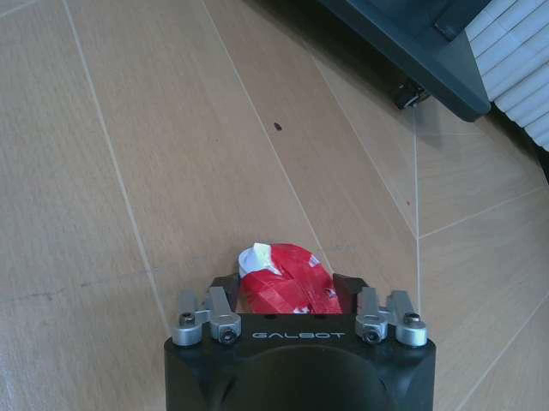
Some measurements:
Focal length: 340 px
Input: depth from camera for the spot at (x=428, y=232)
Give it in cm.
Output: 38.6 cm
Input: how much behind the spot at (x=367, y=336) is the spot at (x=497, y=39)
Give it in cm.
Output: 48.4 cm
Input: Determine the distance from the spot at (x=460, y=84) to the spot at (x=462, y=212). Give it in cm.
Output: 16.8 cm
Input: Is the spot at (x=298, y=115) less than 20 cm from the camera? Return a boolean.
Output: false
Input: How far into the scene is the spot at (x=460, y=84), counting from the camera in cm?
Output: 41.9 cm
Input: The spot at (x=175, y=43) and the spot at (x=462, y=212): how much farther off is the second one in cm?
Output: 15.0 cm
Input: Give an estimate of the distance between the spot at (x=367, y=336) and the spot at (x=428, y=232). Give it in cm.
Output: 30.3 cm
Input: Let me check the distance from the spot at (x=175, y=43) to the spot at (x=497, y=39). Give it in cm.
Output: 60.6 cm
